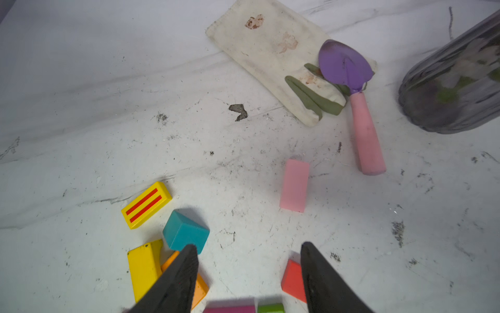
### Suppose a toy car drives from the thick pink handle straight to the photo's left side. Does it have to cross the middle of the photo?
yes

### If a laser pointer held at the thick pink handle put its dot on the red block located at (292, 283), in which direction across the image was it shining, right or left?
left

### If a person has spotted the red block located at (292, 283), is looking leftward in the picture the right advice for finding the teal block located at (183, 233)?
yes

